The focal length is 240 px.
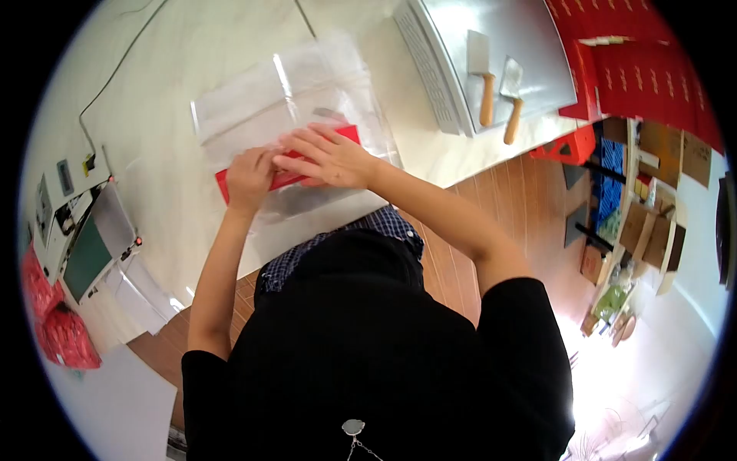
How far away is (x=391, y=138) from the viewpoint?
484 millimetres

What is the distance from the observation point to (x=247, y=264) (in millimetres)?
552

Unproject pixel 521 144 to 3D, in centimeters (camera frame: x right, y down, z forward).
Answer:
(42.7, -25.5, 56.5)

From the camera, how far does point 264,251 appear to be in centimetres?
55.0

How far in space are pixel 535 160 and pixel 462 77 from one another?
1486 mm

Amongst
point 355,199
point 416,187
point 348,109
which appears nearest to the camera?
point 416,187

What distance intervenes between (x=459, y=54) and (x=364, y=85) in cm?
20.7

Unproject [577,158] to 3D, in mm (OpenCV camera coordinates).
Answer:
(1167, -424, 953)

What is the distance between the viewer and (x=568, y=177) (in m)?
1.523

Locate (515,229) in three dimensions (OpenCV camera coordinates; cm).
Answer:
(109.8, -2.2, 163.2)

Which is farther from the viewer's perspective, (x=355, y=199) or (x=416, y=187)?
(x=355, y=199)

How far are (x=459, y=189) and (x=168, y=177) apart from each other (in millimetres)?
1414

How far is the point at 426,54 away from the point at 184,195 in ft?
2.020

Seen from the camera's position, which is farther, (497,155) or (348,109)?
(497,155)

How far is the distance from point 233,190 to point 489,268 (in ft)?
1.224

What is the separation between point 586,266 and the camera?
218.6 centimetres

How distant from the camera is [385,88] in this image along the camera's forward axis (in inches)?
17.30

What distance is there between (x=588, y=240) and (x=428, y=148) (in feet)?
9.441

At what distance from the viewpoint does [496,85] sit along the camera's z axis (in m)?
0.346

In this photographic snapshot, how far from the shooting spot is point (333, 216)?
53.5 cm

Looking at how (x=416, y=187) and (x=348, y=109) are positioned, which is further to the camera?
(x=348, y=109)

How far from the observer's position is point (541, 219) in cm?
169.0

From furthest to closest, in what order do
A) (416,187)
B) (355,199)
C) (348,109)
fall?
(355,199)
(348,109)
(416,187)
